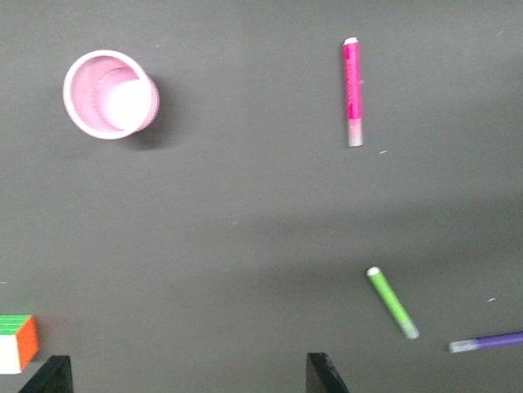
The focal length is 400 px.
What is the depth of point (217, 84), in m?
0.52
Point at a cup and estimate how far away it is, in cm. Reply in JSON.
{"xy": [111, 93], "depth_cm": 51.1}
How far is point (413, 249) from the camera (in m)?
0.57
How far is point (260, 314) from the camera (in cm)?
59.7
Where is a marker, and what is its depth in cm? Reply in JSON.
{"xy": [352, 91], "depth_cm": 51.1}
